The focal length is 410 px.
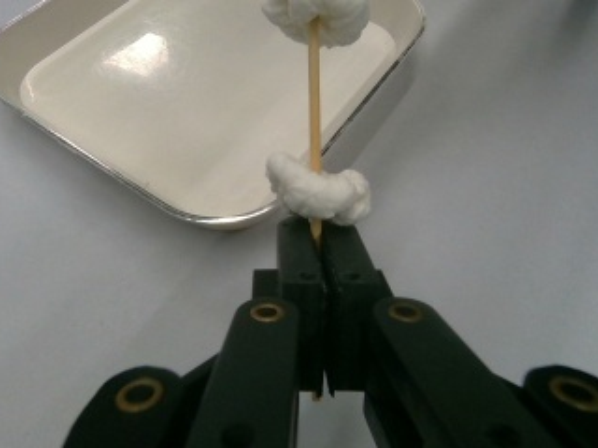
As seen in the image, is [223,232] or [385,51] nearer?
[223,232]

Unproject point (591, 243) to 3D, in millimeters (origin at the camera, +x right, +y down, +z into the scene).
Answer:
(101, 7, 147)

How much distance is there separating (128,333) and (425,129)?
0.448 feet

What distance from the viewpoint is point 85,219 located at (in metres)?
0.143

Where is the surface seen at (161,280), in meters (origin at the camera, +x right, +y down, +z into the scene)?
(-0.046, 0.019, 0.133)

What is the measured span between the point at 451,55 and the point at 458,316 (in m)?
0.127

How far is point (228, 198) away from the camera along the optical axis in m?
0.148

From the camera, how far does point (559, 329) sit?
13.1 cm

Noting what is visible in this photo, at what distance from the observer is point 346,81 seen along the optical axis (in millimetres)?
180

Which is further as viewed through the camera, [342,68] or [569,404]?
[342,68]

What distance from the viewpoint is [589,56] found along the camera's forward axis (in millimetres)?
197

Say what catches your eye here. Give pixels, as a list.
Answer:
- thin wooden skewer (314, 92)

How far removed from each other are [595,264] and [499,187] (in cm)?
3.9

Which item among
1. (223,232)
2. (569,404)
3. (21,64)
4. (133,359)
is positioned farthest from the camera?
(21,64)

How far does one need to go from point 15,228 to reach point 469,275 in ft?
0.526

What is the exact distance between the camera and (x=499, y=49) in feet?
0.648

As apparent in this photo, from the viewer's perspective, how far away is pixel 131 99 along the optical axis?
17.0 cm

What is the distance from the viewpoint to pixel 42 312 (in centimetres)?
12.5
